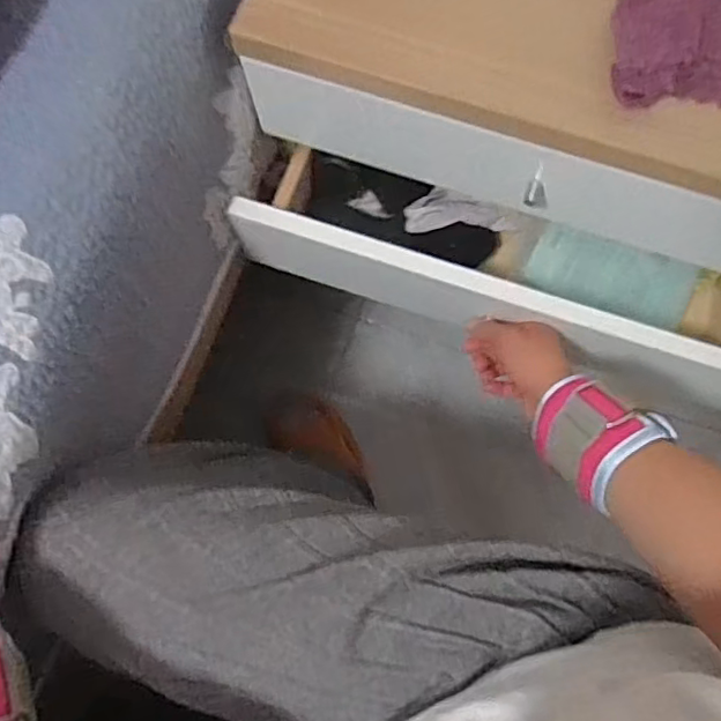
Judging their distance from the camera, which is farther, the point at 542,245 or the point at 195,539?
the point at 542,245

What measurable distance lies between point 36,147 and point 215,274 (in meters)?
0.221

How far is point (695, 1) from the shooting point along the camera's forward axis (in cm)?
44.6

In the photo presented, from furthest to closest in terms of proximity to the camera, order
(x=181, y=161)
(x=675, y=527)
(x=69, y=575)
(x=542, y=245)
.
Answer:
1. (x=542, y=245)
2. (x=181, y=161)
3. (x=69, y=575)
4. (x=675, y=527)

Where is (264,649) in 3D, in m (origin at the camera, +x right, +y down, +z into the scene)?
(-0.059, 0.182, 0.440)

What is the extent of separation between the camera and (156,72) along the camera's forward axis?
0.487 meters

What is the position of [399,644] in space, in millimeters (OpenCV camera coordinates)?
(26, 177, 432)

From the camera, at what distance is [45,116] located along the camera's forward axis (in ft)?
1.491

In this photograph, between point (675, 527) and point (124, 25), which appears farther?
point (124, 25)

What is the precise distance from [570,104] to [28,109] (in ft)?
1.196

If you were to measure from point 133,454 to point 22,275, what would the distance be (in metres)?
0.222

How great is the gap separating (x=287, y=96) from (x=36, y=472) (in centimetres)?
36.9

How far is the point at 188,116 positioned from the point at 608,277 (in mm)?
397

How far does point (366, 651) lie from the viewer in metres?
0.432

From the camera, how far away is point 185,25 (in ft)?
1.632

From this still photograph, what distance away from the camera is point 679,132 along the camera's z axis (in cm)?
46.9

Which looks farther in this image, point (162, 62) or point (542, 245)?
point (542, 245)

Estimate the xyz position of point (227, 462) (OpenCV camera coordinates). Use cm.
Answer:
(-13.0, 10.1, 69.1)

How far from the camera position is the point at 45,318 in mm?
453

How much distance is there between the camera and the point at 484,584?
444mm

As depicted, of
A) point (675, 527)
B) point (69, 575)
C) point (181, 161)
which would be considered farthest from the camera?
point (181, 161)

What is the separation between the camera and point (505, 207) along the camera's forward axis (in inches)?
25.01

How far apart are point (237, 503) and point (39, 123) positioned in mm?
285
